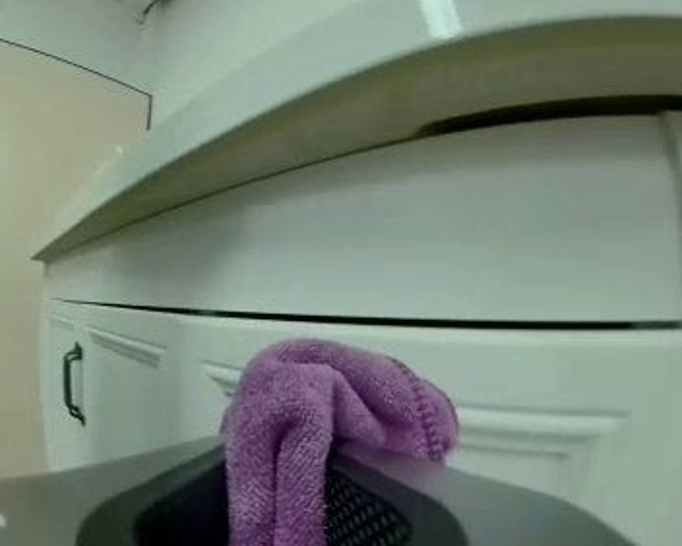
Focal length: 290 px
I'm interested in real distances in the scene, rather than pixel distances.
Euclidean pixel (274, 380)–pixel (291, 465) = 2.4 centimetres
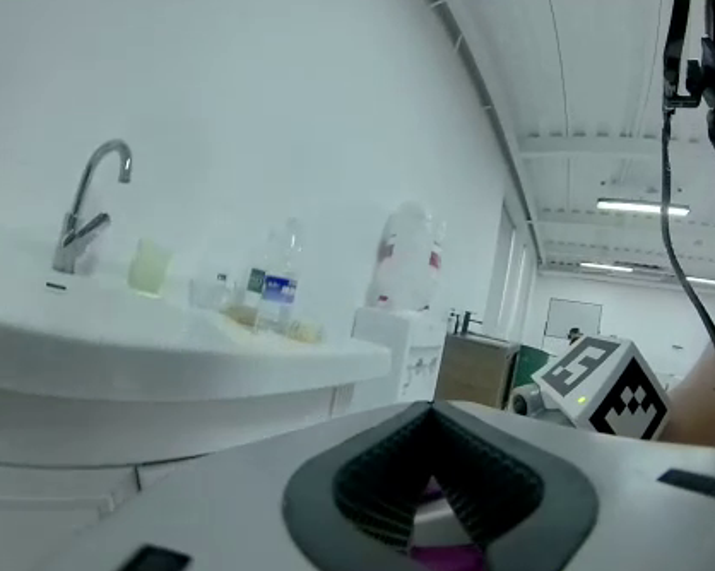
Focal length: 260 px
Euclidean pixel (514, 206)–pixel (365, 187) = 297.7 centimetres
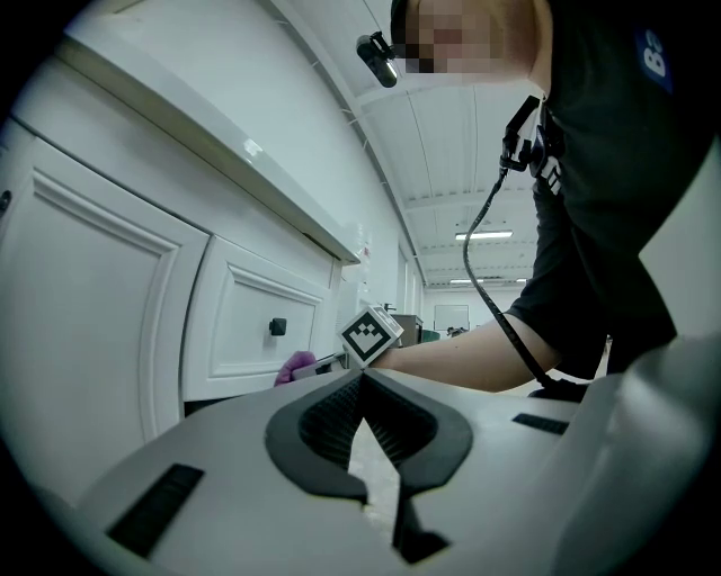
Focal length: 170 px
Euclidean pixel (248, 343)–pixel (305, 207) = 25.6 centimetres
